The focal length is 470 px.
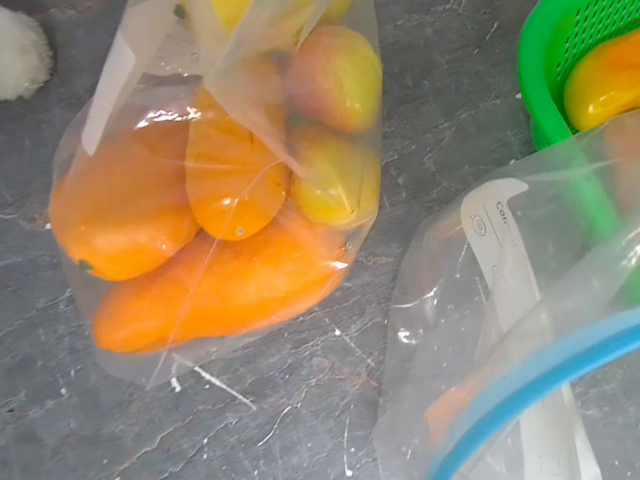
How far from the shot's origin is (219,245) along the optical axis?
287mm

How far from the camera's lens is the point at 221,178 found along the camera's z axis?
0.27 metres

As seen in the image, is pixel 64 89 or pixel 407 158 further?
pixel 64 89

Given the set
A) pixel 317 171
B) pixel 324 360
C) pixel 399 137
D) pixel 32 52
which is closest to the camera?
pixel 317 171

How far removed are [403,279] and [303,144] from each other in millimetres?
135

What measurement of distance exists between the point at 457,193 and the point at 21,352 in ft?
1.10

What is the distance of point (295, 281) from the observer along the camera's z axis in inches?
11.36

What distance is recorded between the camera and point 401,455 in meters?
0.33

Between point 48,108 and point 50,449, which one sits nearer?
point 50,449

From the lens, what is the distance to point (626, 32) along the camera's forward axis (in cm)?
32.6

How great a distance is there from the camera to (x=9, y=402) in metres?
0.38

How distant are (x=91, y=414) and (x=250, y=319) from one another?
0.15 metres

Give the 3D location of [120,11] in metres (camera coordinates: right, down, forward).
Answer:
(-0.149, -0.165, 0.424)

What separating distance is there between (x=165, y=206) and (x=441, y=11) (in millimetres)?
267

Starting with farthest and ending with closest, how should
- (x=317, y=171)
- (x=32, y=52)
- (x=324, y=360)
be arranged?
(x=32, y=52) > (x=324, y=360) > (x=317, y=171)

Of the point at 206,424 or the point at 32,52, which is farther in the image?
the point at 32,52

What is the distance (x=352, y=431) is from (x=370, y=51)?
241mm

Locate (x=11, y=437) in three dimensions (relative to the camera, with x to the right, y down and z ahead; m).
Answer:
(-0.207, 0.131, 0.375)

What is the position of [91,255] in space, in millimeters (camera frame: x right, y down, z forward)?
(-115, 9, 279)

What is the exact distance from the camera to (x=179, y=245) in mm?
294

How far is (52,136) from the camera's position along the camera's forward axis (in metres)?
0.41

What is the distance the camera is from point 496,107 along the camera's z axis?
371 millimetres

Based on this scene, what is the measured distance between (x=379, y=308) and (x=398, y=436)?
0.09 metres
